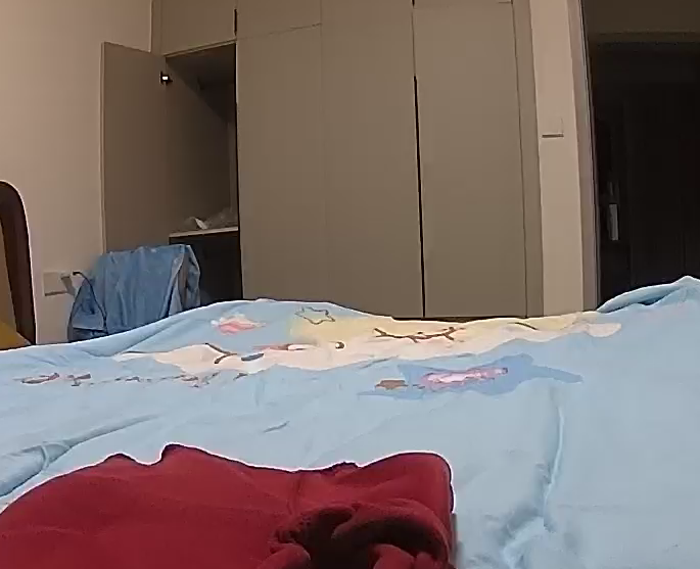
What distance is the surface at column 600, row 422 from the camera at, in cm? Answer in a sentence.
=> The distance from the camera to the surface at column 600, row 422 is 63.9 centimetres.
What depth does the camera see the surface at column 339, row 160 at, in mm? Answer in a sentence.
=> The surface at column 339, row 160 has a depth from the camera of 3236 millimetres.
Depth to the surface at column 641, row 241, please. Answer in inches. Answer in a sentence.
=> From where the picture was taken, the surface at column 641, row 241 is about 170.0 inches away.
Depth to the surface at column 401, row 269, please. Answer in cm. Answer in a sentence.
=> The surface at column 401, row 269 sits 315.2 centimetres from the camera.
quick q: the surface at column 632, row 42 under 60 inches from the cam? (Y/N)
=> N
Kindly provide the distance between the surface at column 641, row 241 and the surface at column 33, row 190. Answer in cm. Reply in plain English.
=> Straight-line distance, the surface at column 641, row 241 to the surface at column 33, row 190: 334.3 centimetres.
